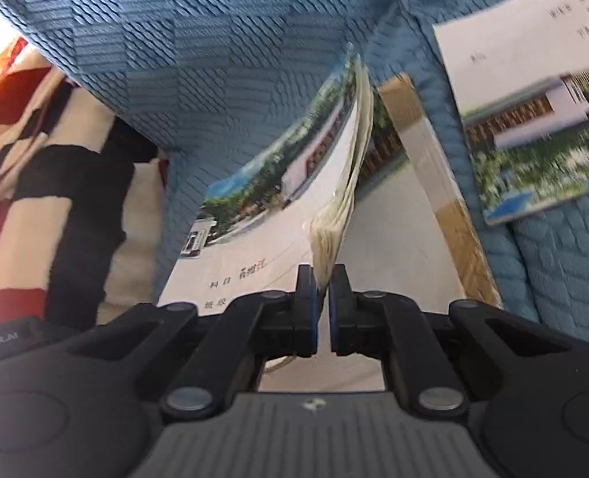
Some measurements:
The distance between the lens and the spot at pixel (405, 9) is thirty-five centimetres.
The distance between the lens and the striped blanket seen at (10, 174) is forty-two centimetres.
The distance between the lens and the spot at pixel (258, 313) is nine centimetres.
